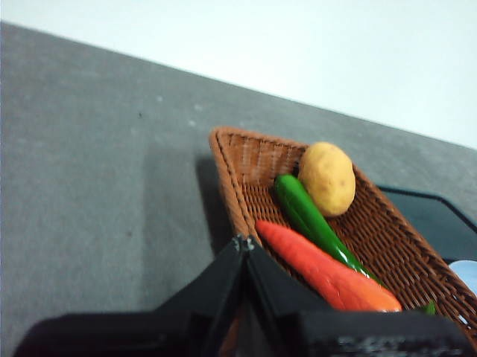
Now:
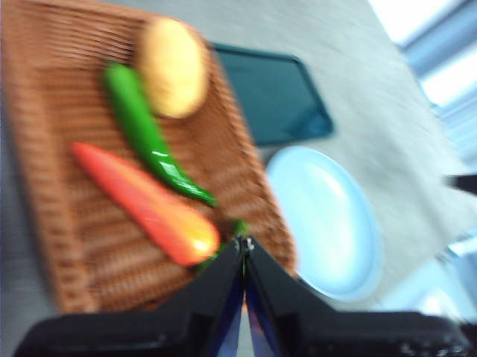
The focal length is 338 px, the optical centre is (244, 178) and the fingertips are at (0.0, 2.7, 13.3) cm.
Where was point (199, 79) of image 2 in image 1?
[352, 181]
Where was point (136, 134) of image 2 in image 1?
[306, 219]
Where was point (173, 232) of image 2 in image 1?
[356, 293]
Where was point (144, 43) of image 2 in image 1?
[307, 158]
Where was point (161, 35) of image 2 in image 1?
[320, 149]
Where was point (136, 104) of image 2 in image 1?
[304, 198]
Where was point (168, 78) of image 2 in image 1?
[328, 177]
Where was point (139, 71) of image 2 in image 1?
[304, 178]
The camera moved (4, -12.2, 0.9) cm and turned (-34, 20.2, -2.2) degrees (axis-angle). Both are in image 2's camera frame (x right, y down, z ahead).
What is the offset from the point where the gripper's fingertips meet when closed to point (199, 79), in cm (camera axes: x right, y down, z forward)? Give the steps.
Match in image 1: (352, 181)
Lens distortion: small
Corrected for the turn = (352, 181) rotated by (34, -20.2, 2.2) degrees = (238, -39)
Parallax in y = -39 - 79 = -118 px
Pixels from centre = -39 - 178 = -217 px
Depth = (focal length * move down - pixels from centre * move ahead) / parallax = (338 * (-12.2) - (-217) * 0.9) / (-118) = (-4123.6 - (-195.3)) / (-118) = -3928.3 / (-118) = 33.3 cm
Right of the camera = (x - centre x) * depth / focal length = (199 - 244) * 33.3 / 338 = -4.4 cm
Down from the camera = (y - centre y) * depth / focal length = (79 - 178) * 33.3 / 338 = -9.8 cm
Offset = (right, down, depth) - fingertips = (-4.4, -9.8, 33.3) - (0.0, 2.7, 13.3) = (-4.4, -12.5, 20.0) cm
If I closed now, would that point be between the fingertips? no
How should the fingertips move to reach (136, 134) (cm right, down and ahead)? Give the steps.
Match in image 1: (306, 219)
Lens distortion: small
Corrected for the turn = (306, 219) rotated by (34, -20.2, 2.2) degrees = (184, 3)
Parallax in y = 3 - 134 = -131 px
Pixels from centre = 3 - 178 = -175 px
Depth = (focal length * move down - pixels from centre * move ahead) / parallax = (338 * (-12.2) - (-175) * 0.9) / (-131) = (-4123.6 - (-157.5)) / (-131) = -3966.1 / (-131) = 30.3 cm
Right of the camera = (x - centre x) * depth / focal length = (136 - 244) * 30.3 / 338 = -9.7 cm
Down from the camera = (y - centre y) * depth / focal length = (134 - 178) * 30.3 / 338 = -3.9 cm
Offset = (right, down, depth) - fingertips = (-9.7, -3.9, 30.3) - (0.0, 2.7, 13.3) = (-9.7, -6.6, 17.0) cm
If I closed now, would that point be between the fingertips? no
